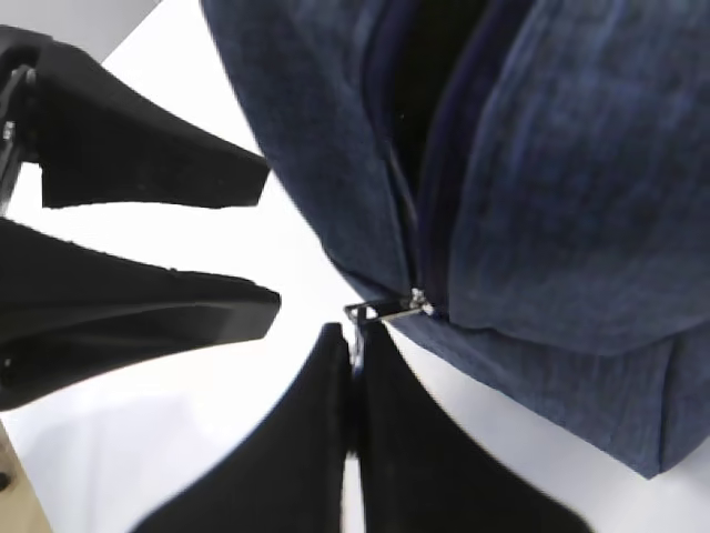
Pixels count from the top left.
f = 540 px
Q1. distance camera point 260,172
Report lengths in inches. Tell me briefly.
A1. Measured from the camera, point 260,172 is 7.2 in away.

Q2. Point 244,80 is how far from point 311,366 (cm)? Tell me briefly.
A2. A string stretched from point 311,366 to point 244,80 would measure 5.4 cm.

